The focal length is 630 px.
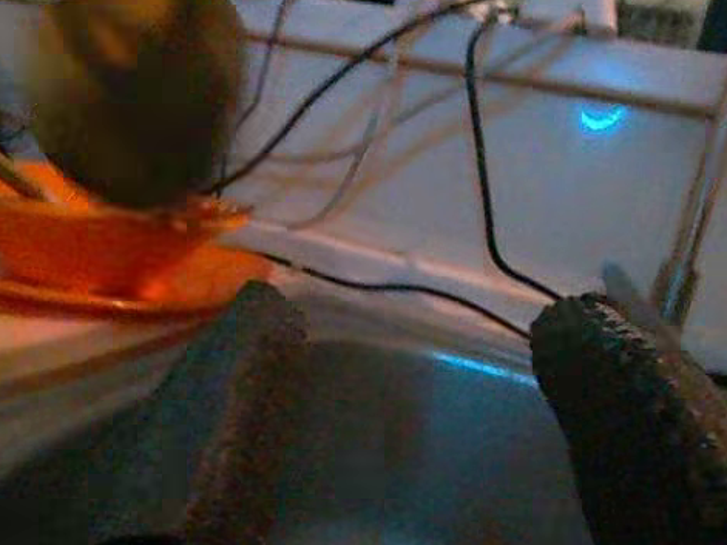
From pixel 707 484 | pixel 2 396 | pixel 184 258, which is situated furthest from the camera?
pixel 184 258

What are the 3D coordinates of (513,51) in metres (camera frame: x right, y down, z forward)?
(0.105, -0.155, 0.428)

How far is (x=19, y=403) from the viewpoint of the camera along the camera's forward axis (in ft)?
0.774

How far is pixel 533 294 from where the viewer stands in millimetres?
458

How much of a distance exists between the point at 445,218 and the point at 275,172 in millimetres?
149

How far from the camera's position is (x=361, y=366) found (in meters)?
0.402

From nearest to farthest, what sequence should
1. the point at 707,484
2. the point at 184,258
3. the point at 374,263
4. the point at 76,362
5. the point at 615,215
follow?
1. the point at 707,484
2. the point at 76,362
3. the point at 184,258
4. the point at 615,215
5. the point at 374,263

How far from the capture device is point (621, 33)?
1.363 ft

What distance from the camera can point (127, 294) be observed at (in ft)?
1.197

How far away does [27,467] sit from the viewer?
21.1cm

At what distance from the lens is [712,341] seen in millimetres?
432

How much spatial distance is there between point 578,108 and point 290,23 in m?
0.235

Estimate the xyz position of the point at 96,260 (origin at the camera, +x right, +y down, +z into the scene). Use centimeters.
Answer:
(-14.4, -0.7, 33.8)

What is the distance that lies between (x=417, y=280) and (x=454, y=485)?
16.2cm

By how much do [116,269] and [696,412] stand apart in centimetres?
33.5

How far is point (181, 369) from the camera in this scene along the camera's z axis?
75mm

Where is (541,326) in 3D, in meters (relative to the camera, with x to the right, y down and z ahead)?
(0.030, 0.009, 0.102)

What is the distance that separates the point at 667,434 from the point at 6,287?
0.329 meters

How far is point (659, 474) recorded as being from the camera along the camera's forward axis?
0.218 feet

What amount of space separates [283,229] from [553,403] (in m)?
0.453

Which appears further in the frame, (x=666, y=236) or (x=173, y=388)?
(x=666, y=236)

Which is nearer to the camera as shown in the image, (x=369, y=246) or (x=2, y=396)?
(x=2, y=396)

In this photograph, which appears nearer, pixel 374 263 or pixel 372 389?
pixel 372 389
